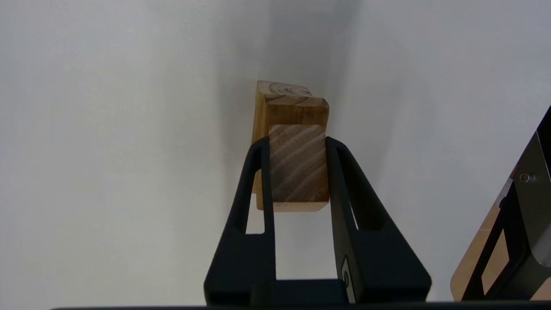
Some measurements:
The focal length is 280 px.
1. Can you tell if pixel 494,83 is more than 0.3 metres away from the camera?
no
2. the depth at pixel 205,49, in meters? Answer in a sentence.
Its depth is about 0.149 metres.
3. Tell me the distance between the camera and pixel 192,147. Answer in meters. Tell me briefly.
Maybe 0.177 metres.
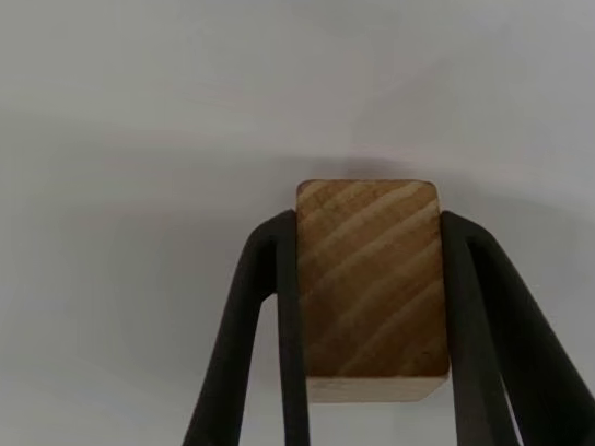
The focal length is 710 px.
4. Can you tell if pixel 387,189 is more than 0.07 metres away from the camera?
yes
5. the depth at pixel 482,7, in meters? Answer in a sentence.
Its depth is about 0.124 metres.
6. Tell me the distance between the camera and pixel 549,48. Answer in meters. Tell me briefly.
Maybe 0.126 metres.
